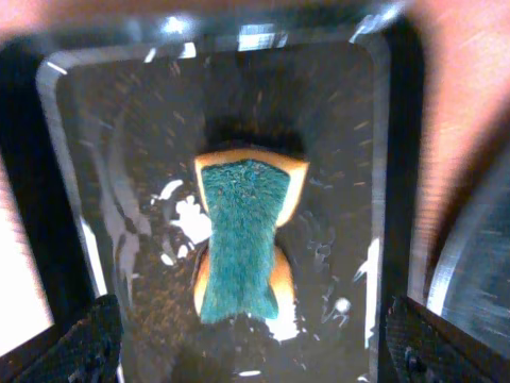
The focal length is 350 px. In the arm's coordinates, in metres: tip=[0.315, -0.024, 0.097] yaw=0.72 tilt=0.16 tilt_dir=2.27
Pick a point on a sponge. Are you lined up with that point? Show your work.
Sponge: pixel (250, 180)
Where the gripper would land: (252, 216)
Error right in the picture ≈ 0.000 m
Error up in the picture ≈ 0.018 m
Picture right, in the arm's axes = (cos(yaw), sin(yaw)) = (cos(0.72), sin(0.72)) = (0.752, 0.659)
Picture up, in the arm's axes = (-sin(yaw), cos(yaw)) = (-0.659, 0.752)
Move = error right × picture right + error up × picture up = 0.000 × (0.752, 0.659) + 0.018 × (-0.659, 0.752) = (-0.012, 0.014) m
Goal = tip + move = (0.315, -0.024) + (-0.012, 0.014) = (0.303, -0.010) m
Distance to move = √((-0.012)² + 0.014²) = 0.018 m
Lined up (within 0.02 m)? 0.018 < 0.02, so yes
